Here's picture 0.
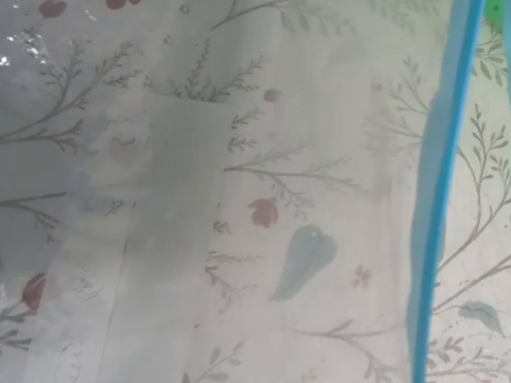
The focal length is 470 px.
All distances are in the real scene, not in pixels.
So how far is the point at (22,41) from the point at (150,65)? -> 4.2cm
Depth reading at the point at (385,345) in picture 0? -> 20.5cm
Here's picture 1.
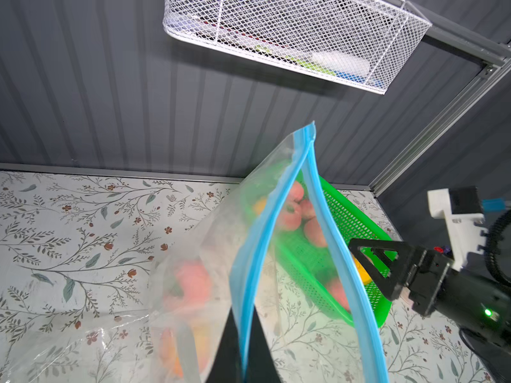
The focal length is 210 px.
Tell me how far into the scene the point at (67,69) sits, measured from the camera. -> 36.8cm
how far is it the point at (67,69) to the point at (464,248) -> 63.5cm
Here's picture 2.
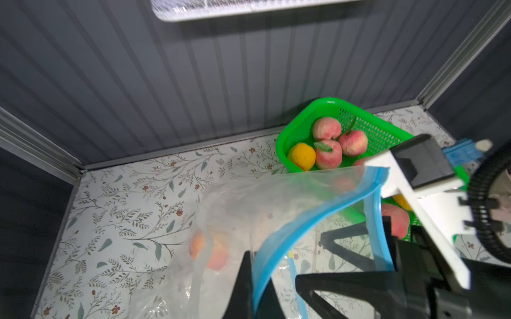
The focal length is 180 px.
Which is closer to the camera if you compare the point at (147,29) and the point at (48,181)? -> The point at (147,29)
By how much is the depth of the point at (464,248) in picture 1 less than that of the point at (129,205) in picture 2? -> 22.0cm
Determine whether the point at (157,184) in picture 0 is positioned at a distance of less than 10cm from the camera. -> No
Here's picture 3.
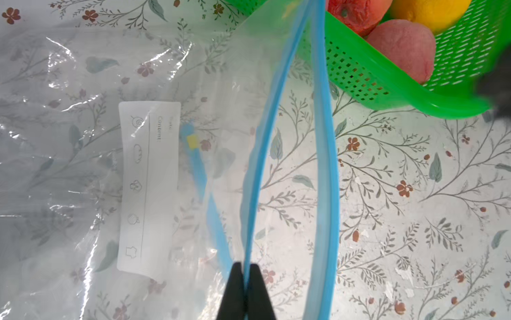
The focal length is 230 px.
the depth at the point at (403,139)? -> 27.9cm
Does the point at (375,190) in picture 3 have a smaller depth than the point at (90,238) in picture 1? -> Yes
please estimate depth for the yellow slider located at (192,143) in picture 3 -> 23.2cm
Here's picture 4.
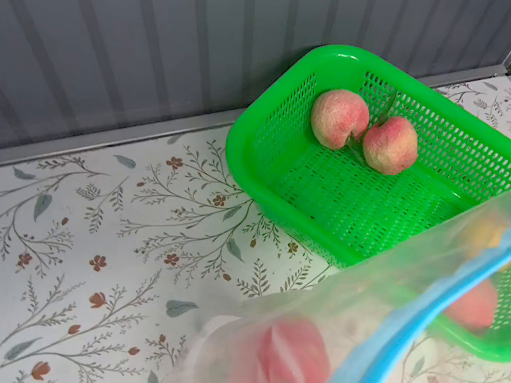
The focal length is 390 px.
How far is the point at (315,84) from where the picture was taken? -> 50.7cm
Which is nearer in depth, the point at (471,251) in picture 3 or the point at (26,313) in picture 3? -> The point at (26,313) in picture 3
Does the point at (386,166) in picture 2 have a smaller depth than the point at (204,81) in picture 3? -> Yes
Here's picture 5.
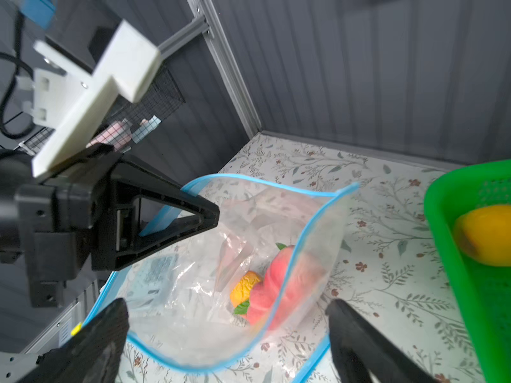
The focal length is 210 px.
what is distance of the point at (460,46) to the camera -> 34.3cm
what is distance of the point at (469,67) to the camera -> 35.2cm
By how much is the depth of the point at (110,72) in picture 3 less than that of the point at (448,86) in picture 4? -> 41.5cm
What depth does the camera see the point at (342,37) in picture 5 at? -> 43.4cm
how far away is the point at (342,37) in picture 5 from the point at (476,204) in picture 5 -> 34.0cm
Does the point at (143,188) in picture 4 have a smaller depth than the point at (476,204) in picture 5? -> No
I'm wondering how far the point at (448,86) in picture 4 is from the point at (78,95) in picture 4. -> 55.5cm
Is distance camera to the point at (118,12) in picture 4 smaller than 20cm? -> No
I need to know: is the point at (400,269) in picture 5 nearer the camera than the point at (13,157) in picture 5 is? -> No
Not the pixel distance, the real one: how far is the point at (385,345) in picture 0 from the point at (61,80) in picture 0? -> 16.0cm
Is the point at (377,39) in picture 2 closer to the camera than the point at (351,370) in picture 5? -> No
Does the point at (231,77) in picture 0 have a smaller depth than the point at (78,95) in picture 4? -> Yes
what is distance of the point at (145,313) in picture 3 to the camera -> 21.2cm
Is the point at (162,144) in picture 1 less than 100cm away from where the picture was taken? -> Yes
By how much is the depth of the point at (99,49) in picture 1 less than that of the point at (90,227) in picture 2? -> 8.1cm
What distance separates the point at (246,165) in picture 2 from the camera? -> 51.8cm
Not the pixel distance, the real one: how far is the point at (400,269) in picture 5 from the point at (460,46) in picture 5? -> 31.5cm
